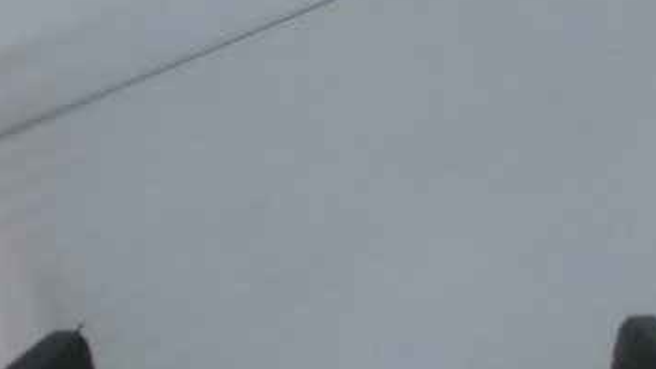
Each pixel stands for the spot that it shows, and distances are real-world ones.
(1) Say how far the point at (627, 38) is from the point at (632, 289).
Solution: 0.172 meters
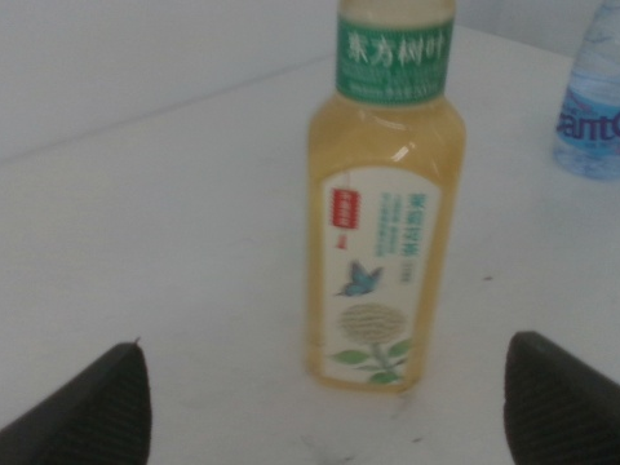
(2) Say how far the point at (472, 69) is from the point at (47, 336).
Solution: 0.492 meters
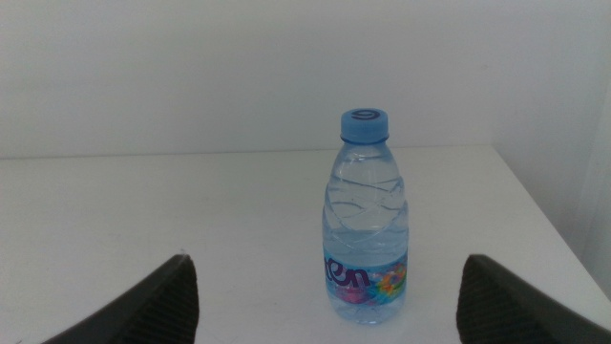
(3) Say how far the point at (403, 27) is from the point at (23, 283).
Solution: 0.507 meters
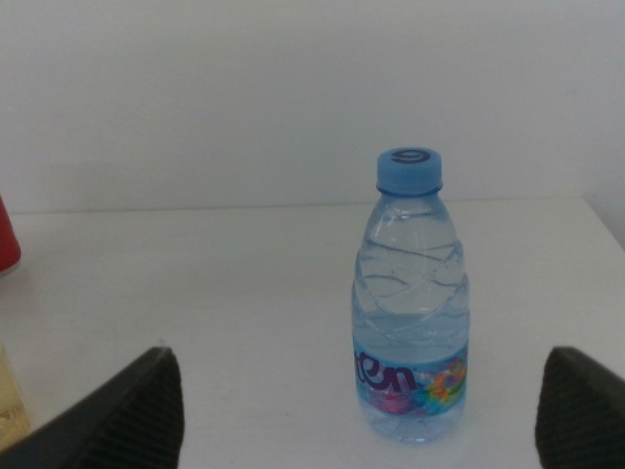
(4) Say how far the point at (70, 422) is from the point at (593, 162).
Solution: 0.610 meters
